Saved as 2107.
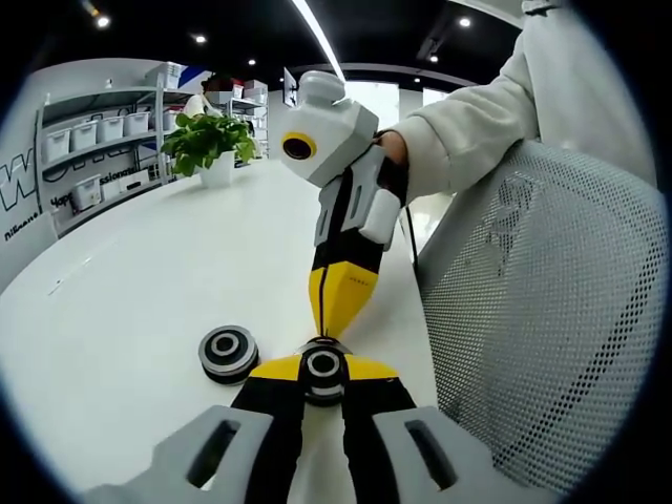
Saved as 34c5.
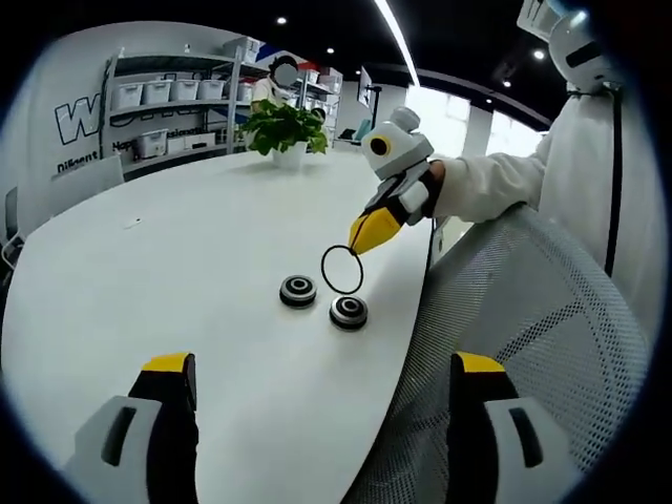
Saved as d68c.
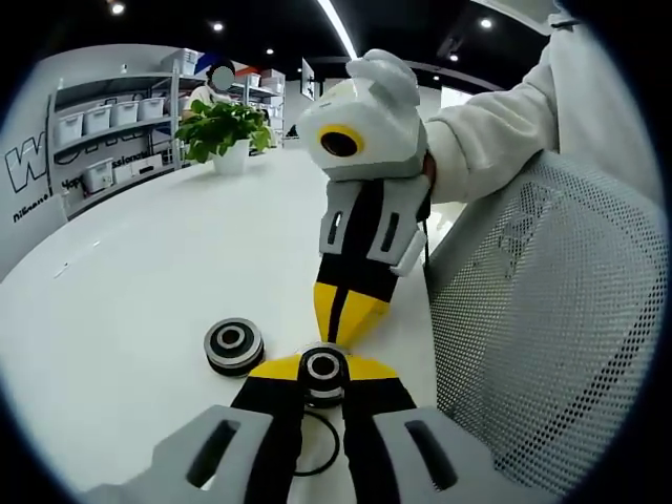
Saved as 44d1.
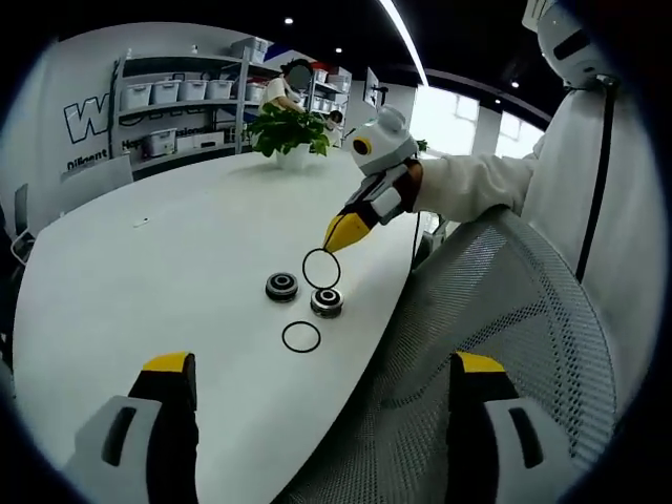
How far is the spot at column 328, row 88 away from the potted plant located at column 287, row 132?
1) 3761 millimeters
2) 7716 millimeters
1

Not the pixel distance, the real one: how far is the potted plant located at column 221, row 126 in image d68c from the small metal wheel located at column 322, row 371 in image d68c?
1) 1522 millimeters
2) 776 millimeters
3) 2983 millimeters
2

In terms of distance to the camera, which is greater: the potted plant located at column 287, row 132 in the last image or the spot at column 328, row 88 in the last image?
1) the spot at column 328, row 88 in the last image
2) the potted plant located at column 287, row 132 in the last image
1

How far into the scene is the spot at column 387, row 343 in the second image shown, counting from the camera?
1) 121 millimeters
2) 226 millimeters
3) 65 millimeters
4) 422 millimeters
2

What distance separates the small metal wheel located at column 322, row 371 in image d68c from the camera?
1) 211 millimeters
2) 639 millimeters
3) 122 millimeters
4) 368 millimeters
3

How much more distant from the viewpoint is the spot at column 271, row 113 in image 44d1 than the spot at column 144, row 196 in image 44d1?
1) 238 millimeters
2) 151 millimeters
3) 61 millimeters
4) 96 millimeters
1

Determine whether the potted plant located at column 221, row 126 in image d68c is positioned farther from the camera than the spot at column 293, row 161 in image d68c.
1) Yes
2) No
2

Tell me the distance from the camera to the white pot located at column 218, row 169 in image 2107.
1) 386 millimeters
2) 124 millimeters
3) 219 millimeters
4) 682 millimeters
4

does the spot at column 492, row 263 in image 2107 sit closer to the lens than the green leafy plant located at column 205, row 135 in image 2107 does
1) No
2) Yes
2

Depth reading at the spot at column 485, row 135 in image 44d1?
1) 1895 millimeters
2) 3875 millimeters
2

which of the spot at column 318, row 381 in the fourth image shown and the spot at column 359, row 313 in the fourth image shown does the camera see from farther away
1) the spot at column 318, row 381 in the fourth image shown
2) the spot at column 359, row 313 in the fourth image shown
2

